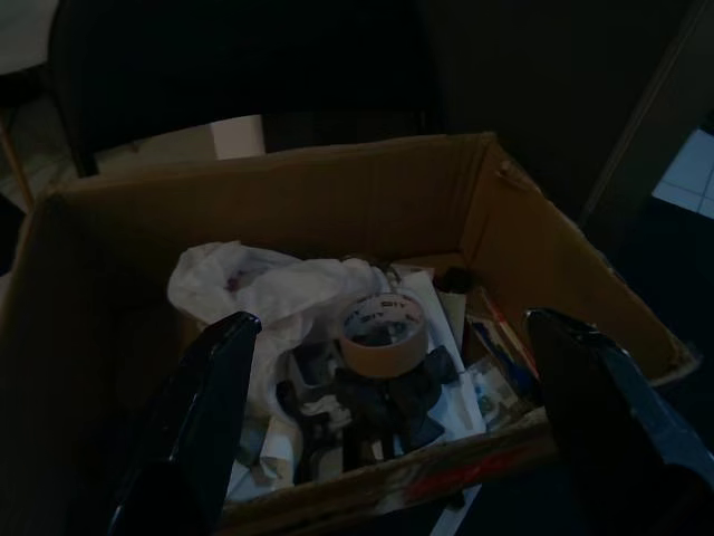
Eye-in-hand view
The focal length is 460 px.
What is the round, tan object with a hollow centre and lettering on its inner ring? It is a roll of tape.
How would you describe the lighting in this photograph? Very dim and dark
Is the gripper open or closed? The gripper is open.
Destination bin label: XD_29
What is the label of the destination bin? XD_29
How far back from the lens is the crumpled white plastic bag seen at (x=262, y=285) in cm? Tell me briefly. Looks like 38.5 centimetres.
